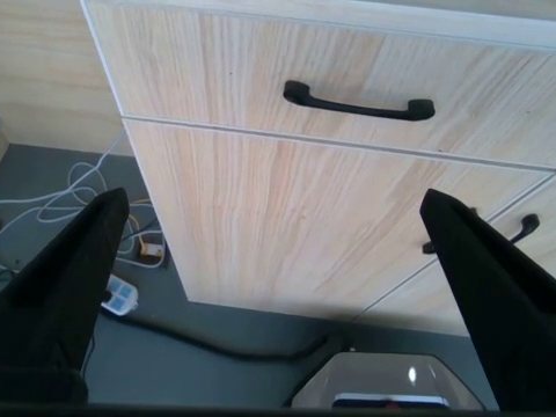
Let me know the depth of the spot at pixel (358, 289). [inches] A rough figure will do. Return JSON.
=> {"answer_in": 30}
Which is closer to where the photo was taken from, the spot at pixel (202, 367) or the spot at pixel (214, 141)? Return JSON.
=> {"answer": "spot at pixel (214, 141)"}
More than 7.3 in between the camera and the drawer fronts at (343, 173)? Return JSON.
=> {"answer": true}
